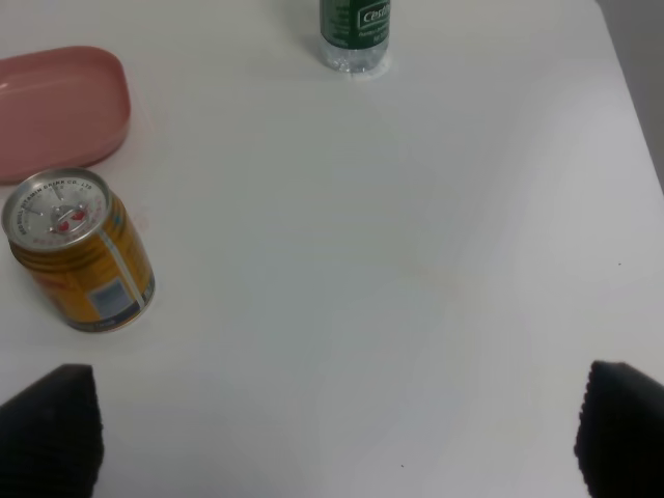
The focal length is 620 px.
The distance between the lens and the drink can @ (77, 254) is 0.336 meters.
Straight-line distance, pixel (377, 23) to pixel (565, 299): 0.262 meters.
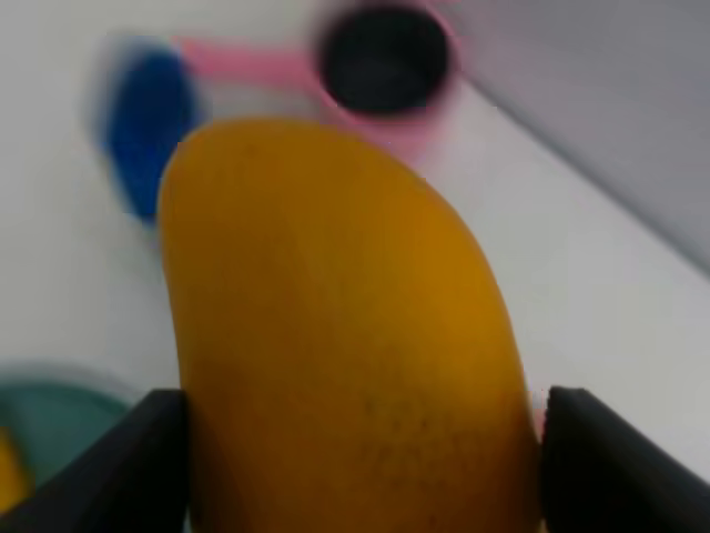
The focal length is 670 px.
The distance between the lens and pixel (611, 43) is 0.355 meters.
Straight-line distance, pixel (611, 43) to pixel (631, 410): 0.195 meters.
